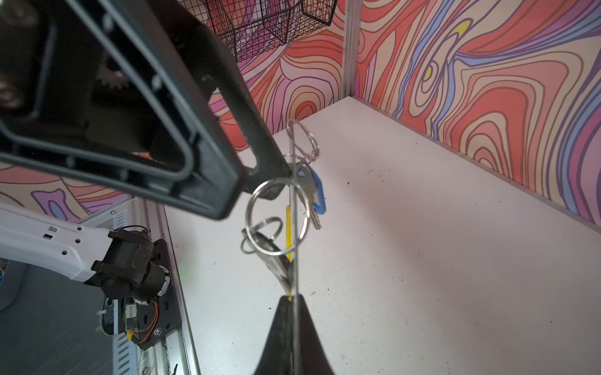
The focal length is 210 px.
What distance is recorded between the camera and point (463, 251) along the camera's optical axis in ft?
1.292

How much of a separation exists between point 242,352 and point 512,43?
0.730 metres

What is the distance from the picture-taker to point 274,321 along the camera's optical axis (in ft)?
0.251

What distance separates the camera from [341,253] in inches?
16.70

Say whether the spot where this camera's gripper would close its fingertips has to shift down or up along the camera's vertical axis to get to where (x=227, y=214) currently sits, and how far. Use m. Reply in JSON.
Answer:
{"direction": "up", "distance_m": 0.043}

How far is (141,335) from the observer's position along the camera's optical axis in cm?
37.1

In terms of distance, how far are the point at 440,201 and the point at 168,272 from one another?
1.982ft

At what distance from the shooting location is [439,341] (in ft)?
1.049

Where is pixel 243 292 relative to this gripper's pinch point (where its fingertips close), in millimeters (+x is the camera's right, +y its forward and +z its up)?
(-85, 310, -139)

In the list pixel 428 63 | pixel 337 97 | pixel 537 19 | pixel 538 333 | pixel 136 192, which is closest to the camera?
pixel 136 192

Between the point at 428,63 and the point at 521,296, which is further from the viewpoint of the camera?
the point at 428,63

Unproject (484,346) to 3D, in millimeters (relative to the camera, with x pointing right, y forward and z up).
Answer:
(290, 310, -220)

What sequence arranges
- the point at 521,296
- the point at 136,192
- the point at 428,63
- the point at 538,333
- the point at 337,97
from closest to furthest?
the point at 136,192
the point at 538,333
the point at 521,296
the point at 428,63
the point at 337,97

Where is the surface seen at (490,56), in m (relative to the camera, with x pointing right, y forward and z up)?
(0.427, 0.442, 0.258)

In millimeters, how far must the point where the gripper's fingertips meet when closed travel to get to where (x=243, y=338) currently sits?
336

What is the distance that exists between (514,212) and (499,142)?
0.528 feet

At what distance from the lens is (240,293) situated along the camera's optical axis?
40.5 cm

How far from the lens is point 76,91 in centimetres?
6.3

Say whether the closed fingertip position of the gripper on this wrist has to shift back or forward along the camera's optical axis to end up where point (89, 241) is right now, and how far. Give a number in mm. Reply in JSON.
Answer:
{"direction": "forward", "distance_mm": 217}

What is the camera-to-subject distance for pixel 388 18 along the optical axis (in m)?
0.588

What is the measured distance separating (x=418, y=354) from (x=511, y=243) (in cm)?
27.1

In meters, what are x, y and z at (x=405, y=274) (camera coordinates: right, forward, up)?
(0.215, 0.383, -0.150)

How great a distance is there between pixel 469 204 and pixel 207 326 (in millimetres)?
577

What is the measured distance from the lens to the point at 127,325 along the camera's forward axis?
1.231 ft

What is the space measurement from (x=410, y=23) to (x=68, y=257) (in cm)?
83.2

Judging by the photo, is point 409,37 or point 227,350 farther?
point 409,37

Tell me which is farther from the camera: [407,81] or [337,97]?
[337,97]
